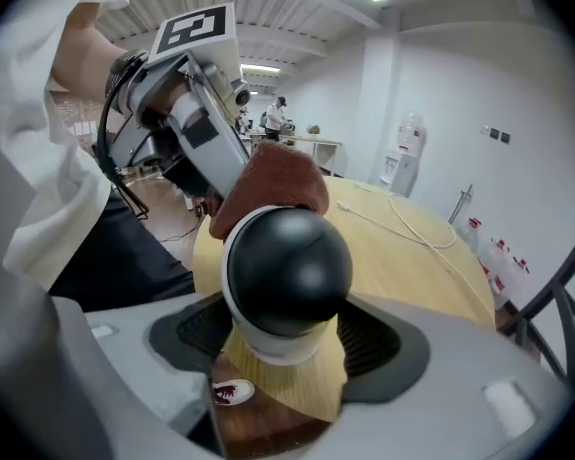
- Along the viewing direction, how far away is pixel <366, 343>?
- 2.8 inches
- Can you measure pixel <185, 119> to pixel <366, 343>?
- 7.1 inches
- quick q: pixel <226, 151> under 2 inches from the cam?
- nope
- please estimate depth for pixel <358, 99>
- 63.0 inches
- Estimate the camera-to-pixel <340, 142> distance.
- 86.4 inches
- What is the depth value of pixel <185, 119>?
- 2.9 inches
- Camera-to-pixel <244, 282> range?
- 3.0 inches
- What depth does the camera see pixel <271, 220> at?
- 3.3 inches
